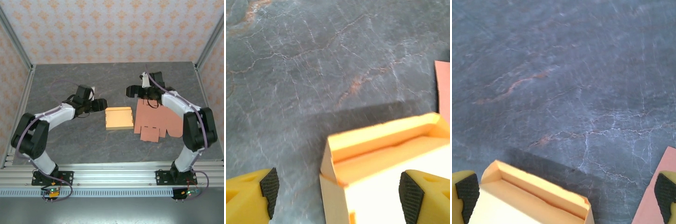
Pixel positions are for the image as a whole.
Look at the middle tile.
1. Is the box at [392, 170] on the gripper's right or left side?
right
2. How far forward is the box at [392, 170], measured from the fingertips along where the gripper points? Report lengths in inches.
1.9 inches
